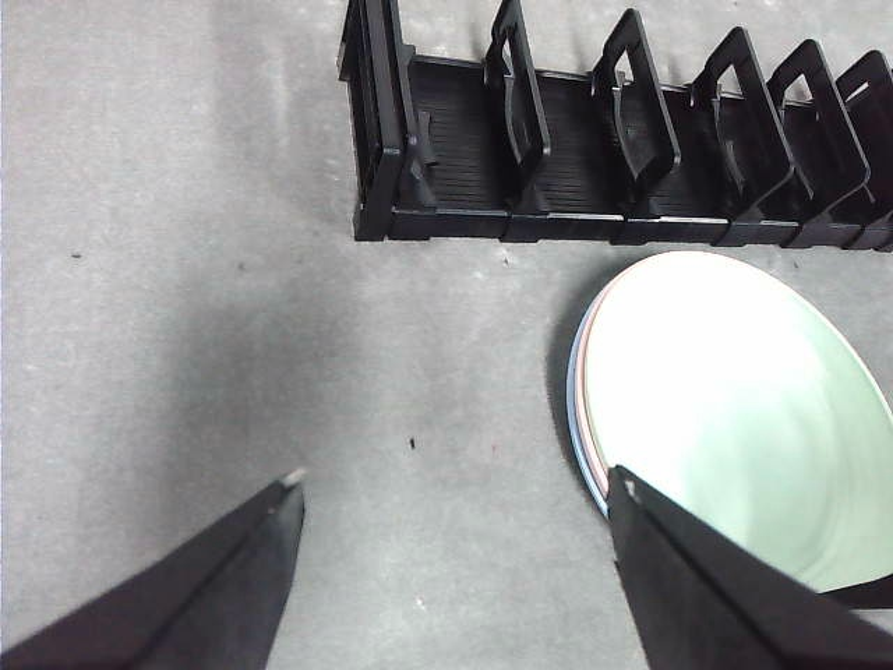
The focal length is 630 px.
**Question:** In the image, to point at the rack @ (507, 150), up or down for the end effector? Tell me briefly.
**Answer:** Up, in its own frame.

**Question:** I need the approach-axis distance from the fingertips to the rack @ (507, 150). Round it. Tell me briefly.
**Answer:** About 29 centimetres.

